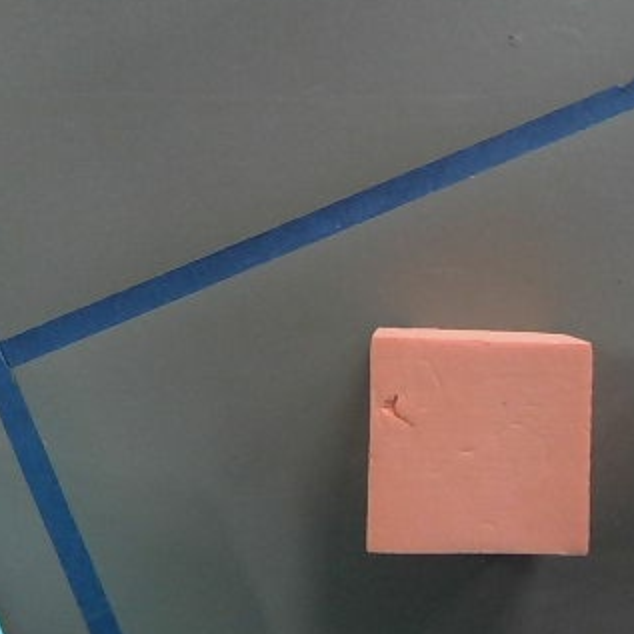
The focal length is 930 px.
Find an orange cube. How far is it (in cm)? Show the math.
Pixel: (479, 413)
Opposite edges: (477, 550), (481, 330)
Size in pixels = sqrt((481 - 477)**2 + (550 - 330)**2) = 220 px
Physical size ~ 6.1 cm
Depth = focal length * physical size / size in pixels = 930 * 6.1 / 220 = 25.8 cm
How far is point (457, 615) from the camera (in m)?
0.32
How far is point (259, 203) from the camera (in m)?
0.32
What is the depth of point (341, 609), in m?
0.32
